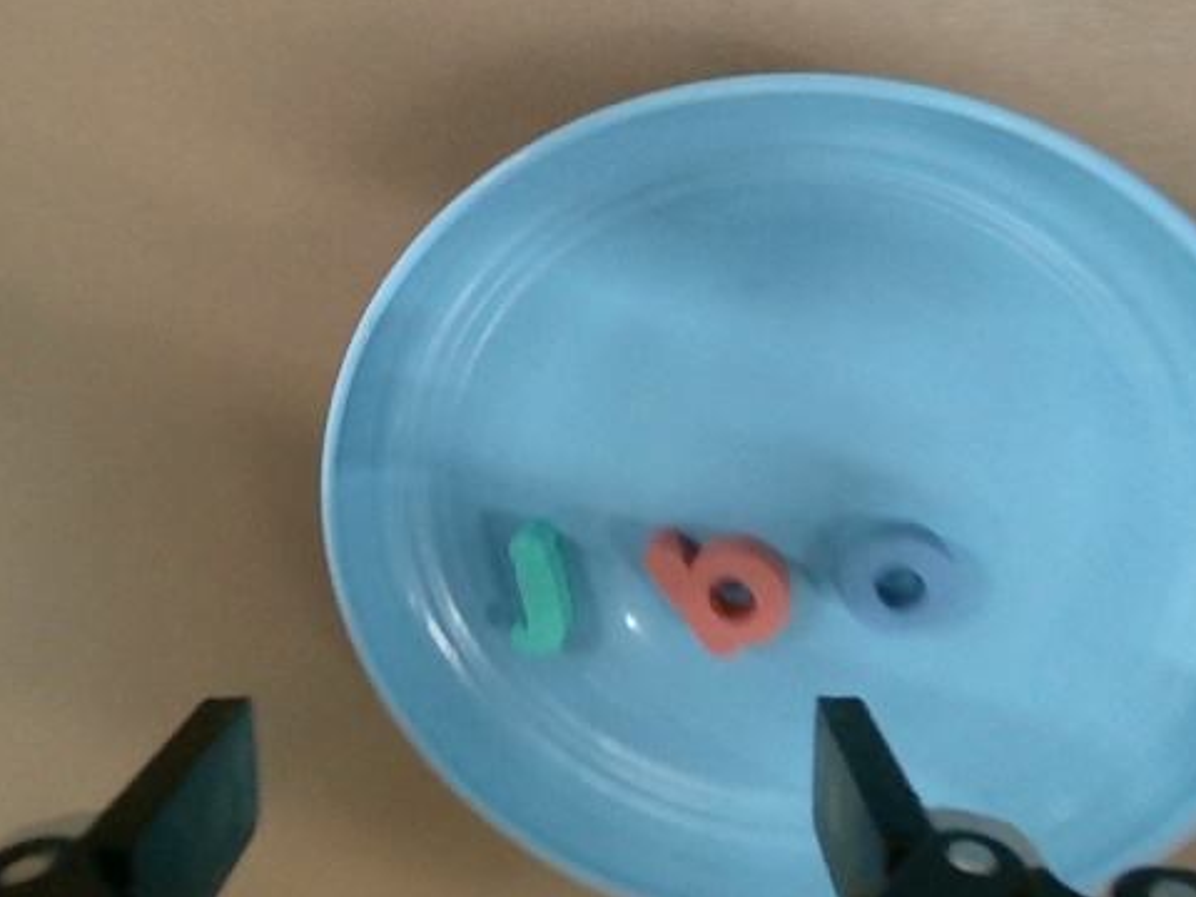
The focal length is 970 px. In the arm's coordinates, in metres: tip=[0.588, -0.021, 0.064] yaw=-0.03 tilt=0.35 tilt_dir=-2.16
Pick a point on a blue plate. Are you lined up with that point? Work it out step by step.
Blue plate: at (1092, 367)
Going straight down, the gripper lands at: (602, 529)
Error right in the picture ≈ 0.098 m
Error up in the picture ≈ 0.045 m
Picture right, in the arm's axes = (cos(yaw), sin(yaw)) = (cos(-0.03), sin(-0.03)) = (1.000, -0.030)
Picture up, in the arm's axes = (-sin(yaw), cos(yaw)) = (0.030, 1.000)
Move = error right × picture right + error up × picture up = 0.098 × (1.000, -0.030) + 0.045 × (0.030, 1.000) = (0.099, 0.042) m
Target = tip + move = (0.588, -0.021) + (0.099, 0.042) = (0.687, 0.021) m
Length of the move = √(0.099² + 0.042²) = 0.108 m
Lined up (within 0.02 m)? 0.108 ≥ 0.02, so no
